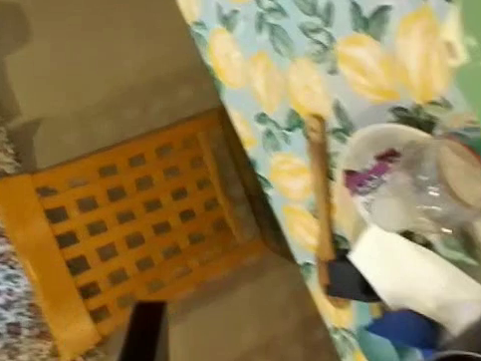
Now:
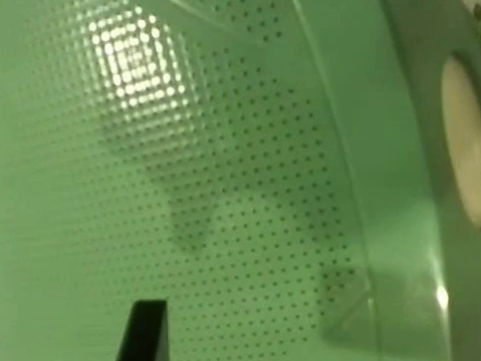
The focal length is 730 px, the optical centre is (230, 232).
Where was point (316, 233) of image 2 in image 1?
out of view
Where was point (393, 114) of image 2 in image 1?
out of view
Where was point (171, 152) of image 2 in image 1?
out of view
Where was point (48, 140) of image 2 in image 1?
out of view
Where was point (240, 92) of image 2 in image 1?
out of view
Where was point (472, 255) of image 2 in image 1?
out of view
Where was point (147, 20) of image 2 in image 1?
out of view
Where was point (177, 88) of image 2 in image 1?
out of view
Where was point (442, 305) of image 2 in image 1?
out of view
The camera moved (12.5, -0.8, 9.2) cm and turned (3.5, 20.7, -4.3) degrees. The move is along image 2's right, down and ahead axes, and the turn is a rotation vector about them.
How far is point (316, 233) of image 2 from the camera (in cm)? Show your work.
In image 1: out of view, so can't triangulate
Depth by eye: about 17.3 cm
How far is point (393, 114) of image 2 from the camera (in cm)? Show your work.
In image 1: out of view, so can't triangulate
Depth by eye: about 15.7 cm
